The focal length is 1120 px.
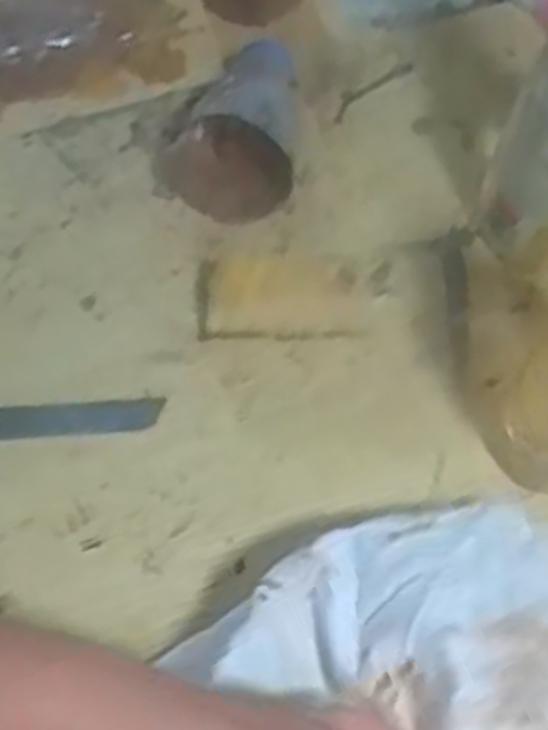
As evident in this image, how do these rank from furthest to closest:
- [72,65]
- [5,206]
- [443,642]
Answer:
[72,65] → [5,206] → [443,642]

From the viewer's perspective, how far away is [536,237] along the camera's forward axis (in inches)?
23.33

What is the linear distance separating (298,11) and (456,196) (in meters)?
0.156

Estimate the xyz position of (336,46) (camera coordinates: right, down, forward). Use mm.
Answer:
(35, -184, 663)

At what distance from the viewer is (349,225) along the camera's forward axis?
616mm

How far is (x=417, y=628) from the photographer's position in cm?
43.9

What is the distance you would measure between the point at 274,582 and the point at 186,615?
67 millimetres

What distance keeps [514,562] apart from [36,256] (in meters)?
0.294

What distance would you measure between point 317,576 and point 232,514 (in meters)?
0.081

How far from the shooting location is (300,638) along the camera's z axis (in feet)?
1.507

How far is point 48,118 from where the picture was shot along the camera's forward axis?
63.7 centimetres

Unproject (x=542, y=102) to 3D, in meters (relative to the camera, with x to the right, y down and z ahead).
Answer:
(0.119, -0.116, 0.512)

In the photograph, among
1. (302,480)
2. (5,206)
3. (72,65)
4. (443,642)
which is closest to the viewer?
(443,642)

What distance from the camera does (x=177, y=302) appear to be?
0.587 meters

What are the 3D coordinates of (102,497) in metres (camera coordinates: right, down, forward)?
(-0.083, 0.065, 0.538)

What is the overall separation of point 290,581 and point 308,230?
0.216 m

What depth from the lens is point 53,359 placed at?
56.8 cm

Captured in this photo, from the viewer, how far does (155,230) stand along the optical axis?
1.978ft

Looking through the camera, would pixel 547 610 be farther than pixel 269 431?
No

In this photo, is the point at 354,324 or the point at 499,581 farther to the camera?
the point at 354,324

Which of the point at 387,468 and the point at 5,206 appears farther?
the point at 5,206

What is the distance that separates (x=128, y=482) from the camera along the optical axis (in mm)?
541

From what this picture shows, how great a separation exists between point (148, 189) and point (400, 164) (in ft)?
0.463
